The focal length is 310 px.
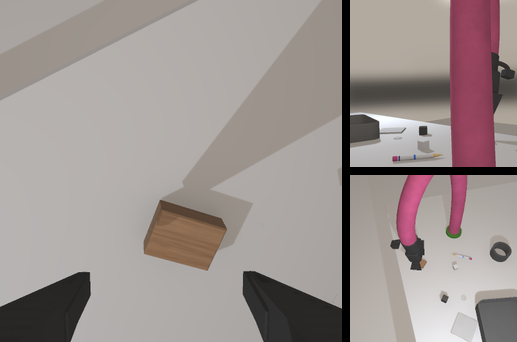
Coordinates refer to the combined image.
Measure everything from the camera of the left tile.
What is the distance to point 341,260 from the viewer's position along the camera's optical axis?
21.7cm

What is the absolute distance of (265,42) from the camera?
0.541 ft

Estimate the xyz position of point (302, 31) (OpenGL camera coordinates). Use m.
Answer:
(0.070, 0.075, -0.165)

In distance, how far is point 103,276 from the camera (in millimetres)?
203

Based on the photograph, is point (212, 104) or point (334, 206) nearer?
point (212, 104)

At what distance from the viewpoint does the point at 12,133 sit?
168 millimetres

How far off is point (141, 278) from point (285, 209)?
0.105 m

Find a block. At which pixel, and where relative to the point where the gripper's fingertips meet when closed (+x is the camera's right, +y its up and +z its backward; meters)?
(184,235), offset (0.010, 0.017, -0.030)

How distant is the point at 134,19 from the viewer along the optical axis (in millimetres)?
869

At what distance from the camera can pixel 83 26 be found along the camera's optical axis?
2.832 ft

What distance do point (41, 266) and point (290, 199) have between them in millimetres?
165

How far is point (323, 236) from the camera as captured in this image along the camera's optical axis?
0.686 ft

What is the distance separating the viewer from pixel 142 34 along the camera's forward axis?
6.21 inches

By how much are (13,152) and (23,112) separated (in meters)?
0.024

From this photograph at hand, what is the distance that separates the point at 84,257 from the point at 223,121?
0.122 meters

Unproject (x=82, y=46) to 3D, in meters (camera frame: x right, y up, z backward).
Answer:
(-0.254, 0.356, -0.879)
